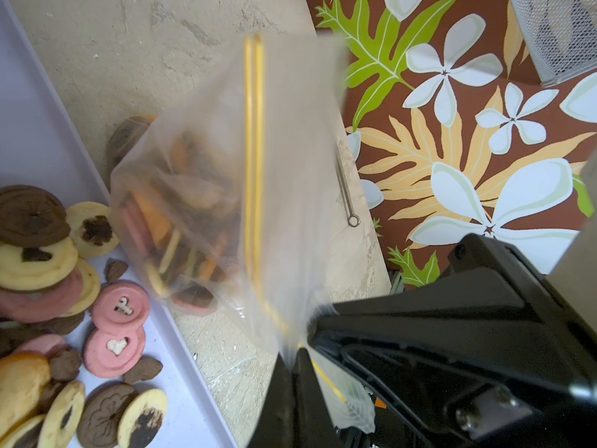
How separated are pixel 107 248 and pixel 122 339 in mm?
52

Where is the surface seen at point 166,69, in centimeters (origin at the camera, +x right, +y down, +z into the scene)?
(-11.2, -12.3, 20.9)

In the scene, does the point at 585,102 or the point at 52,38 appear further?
the point at 585,102

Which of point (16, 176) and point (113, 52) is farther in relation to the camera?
point (113, 52)

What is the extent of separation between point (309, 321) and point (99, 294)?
5.02 inches

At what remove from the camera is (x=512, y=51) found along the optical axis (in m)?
0.384

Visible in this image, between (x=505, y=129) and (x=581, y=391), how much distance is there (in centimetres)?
46.9

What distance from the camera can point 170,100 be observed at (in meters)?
0.207

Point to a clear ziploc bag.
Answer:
(214, 174)

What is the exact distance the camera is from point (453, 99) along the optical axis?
44.1 centimetres

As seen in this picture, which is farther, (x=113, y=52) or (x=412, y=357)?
(x=113, y=52)

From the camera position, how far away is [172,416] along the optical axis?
0.169m

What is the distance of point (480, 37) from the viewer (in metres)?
0.398

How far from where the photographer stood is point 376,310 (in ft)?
0.314

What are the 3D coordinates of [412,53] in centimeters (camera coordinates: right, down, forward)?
(20.3, -28.5, 45.0)

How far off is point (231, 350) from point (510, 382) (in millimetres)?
192

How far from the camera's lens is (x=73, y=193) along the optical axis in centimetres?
14.4

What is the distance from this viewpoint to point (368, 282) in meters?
0.465
